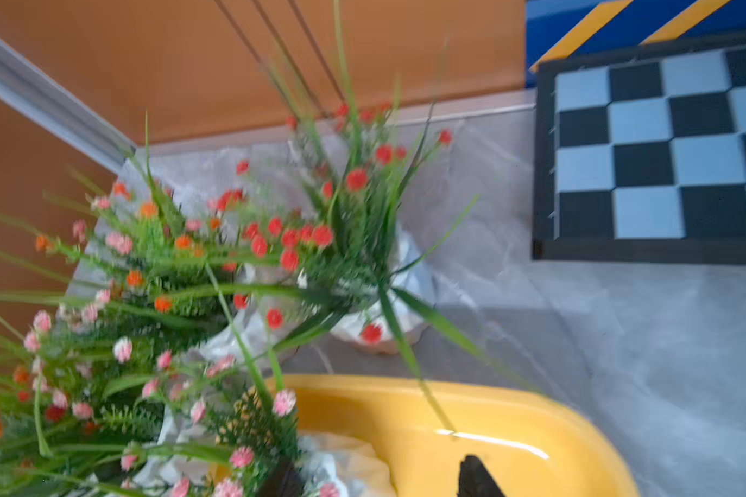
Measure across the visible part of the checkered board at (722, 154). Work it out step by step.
Actual size ≈ 15.7 cm
Opposite edges: (722, 39), (722, 262)
Size in the image = 262 − 39 = 223 px
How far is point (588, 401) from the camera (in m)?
0.245
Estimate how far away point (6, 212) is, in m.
0.482
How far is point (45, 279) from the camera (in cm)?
52.1
